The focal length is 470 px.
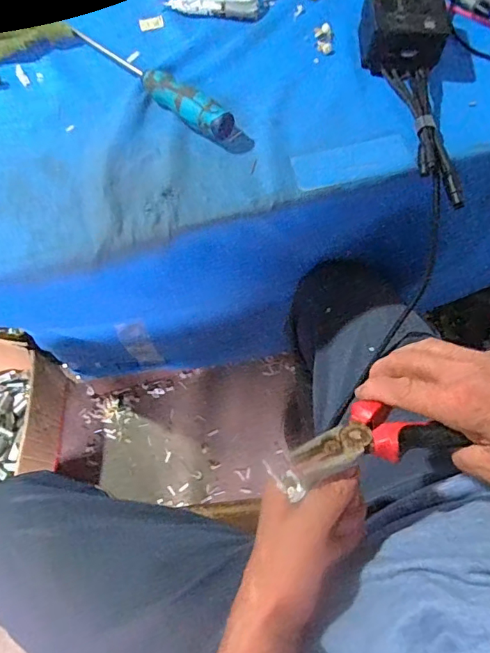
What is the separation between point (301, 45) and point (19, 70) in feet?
0.963

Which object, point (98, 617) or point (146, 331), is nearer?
point (98, 617)

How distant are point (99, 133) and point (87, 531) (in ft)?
1.221

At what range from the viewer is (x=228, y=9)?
505 millimetres

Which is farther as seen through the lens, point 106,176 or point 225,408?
point 225,408

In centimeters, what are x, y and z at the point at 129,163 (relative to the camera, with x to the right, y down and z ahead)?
(-10.8, -15.1, 43.4)

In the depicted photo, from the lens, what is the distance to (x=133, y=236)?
40.6 centimetres

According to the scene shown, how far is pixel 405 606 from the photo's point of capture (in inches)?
10.89

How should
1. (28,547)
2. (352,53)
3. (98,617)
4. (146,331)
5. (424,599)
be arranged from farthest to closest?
(146,331)
(352,53)
(28,547)
(98,617)
(424,599)

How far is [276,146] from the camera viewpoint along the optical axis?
445mm

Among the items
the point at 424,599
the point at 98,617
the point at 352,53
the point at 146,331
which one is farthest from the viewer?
the point at 146,331

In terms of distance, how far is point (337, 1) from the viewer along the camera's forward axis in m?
0.521

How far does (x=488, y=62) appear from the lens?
487mm

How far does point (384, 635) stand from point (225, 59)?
515mm

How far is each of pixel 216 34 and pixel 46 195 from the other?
25.7 centimetres

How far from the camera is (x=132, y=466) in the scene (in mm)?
946

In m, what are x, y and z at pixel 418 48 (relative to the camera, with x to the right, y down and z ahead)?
(0.168, -0.269, 0.452)

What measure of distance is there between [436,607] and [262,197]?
33.3 cm

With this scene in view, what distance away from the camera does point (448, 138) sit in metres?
0.456

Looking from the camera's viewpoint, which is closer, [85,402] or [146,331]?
[146,331]

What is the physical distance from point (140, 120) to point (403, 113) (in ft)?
0.847

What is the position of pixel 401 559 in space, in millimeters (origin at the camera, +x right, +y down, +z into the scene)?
(105, 156, 313)

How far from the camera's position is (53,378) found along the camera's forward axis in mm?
884
